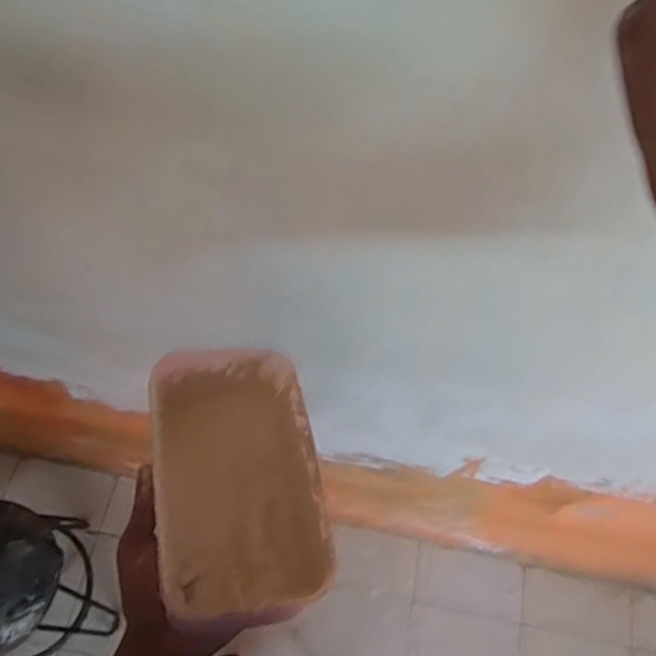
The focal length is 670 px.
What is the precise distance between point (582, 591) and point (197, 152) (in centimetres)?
180.3

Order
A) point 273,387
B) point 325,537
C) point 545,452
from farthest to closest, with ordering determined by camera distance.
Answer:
point 545,452
point 273,387
point 325,537

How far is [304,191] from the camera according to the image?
592 mm

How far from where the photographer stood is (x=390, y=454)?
120.2 centimetres

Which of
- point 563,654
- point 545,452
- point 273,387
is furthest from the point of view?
point 563,654

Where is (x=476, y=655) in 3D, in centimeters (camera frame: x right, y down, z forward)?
(41.5, 91.4, 186.1)

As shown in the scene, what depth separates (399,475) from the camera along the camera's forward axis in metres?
1.627

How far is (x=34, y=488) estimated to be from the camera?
1.916 m

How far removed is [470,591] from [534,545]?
13.79 inches

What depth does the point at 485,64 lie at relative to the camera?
0.421m

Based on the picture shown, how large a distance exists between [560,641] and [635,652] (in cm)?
19.4

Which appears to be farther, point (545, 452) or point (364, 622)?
point (364, 622)

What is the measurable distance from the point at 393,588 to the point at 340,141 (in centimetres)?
166.6

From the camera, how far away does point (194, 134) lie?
0.567m

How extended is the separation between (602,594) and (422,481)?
0.709 m

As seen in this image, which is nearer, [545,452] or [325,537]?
[325,537]

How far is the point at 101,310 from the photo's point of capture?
34.14 inches

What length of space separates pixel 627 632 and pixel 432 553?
55.9 cm

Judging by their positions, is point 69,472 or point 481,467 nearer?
point 481,467

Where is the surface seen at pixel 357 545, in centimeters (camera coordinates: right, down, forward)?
(8.6, 63.4, 194.6)

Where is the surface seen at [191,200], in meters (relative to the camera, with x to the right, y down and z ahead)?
(-0.131, -0.123, 0.641)

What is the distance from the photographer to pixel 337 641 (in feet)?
6.037

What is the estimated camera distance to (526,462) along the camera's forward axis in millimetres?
1154
